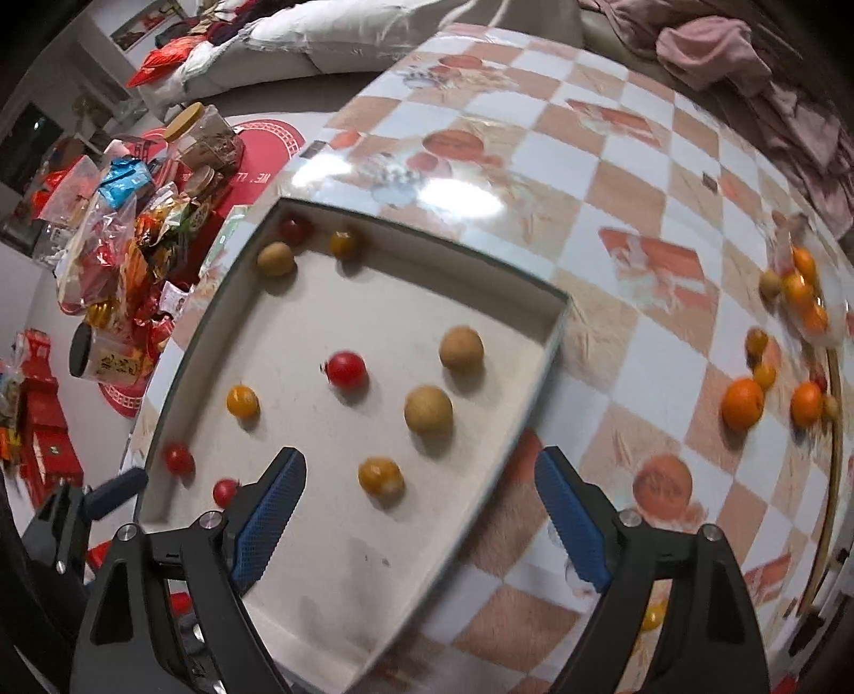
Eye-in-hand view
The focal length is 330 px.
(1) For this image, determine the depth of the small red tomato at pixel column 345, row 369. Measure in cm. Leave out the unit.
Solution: 17.9
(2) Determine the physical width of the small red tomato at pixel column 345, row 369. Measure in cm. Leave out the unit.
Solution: 2.3
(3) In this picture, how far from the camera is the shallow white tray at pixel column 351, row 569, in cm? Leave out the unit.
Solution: 17.0
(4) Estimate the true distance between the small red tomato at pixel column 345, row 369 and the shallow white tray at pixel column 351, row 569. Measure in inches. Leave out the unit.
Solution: 4.8
